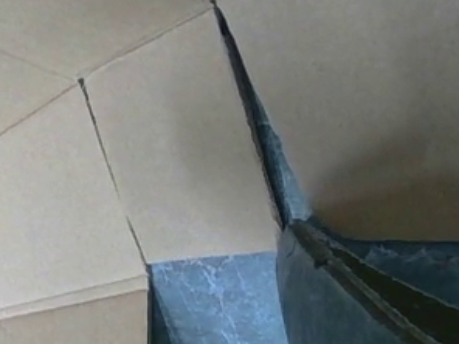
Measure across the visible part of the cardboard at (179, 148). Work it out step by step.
Physical size ≈ 5.7 cm
Edges: (146, 45), (214, 254)
Size in pixels = √((214 - 146)² + (254 - 45)²) = 220 px
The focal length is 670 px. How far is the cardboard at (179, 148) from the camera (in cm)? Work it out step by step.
Depth = focal length × physical size / size in pixels = 670 × 5.7 / 220 = 17.4 cm
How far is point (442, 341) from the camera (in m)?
0.081
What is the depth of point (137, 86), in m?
0.181
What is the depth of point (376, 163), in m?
0.133
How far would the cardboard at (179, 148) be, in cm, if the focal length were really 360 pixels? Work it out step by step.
Depth = focal length × physical size / size in pixels = 360 × 5.7 / 220 = 9.3 cm
